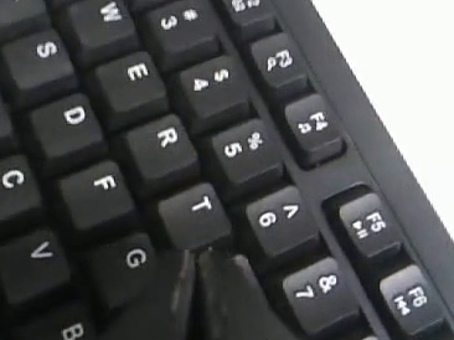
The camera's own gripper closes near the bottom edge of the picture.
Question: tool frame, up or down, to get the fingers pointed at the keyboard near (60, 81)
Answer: up

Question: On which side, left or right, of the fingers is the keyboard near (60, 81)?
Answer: left

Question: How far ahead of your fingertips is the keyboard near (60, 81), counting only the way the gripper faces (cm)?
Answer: 4.9

